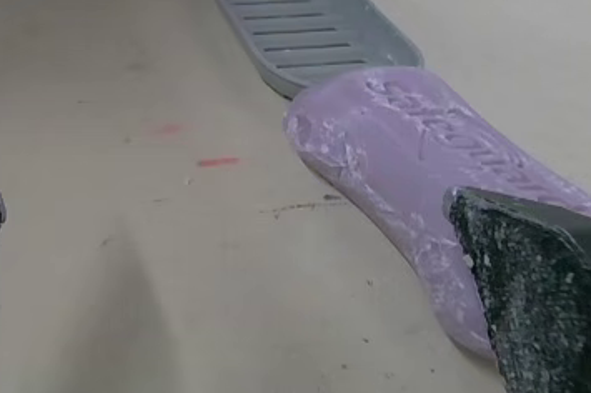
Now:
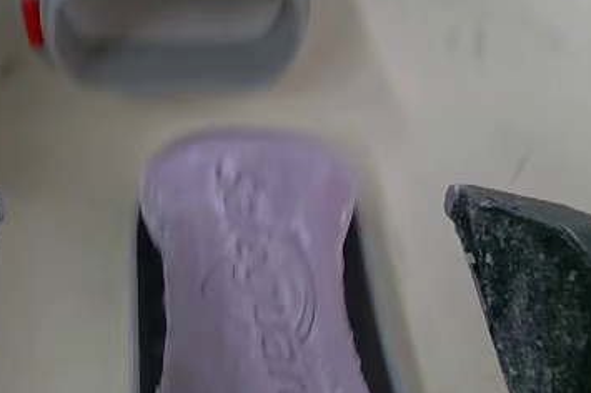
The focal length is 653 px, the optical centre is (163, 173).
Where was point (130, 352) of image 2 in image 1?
[224, 40]
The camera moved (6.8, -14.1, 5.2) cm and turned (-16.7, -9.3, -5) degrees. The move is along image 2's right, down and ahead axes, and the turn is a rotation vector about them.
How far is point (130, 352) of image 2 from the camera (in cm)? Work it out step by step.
Same point in image 1: (224, 40)
Lens distortion: small
Without the rotation = (224, 40) rotated by (16.7, 9.3, 5) degrees = (370, -174)
Shift in y = -174 - 352 = -526 px
Pixels from centre = -174 - 173 = -347 px
Depth = (focal length * move down - pixels from centre * move ahead) / shift = (653 * (-14.1) - (-347) * 5.2) / (-526) = (-9207.3 - (-1804.4)) / (-526) = -7402.9 / (-526) = 14.1 cm
